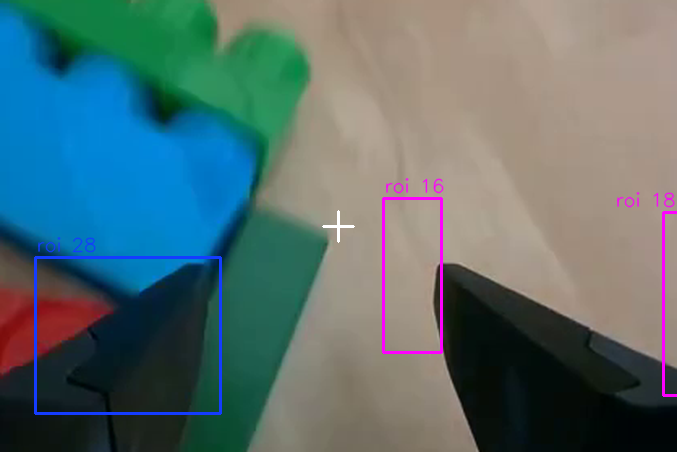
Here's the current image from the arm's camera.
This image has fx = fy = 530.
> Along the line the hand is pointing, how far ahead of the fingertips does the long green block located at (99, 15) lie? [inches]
2.0 in
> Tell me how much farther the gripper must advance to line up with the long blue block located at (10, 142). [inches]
0.9 in
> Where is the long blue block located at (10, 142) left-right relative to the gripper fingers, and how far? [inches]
2.8 in to the left
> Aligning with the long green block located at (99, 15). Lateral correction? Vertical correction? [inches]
2.2 in to the left, 2.0 in up
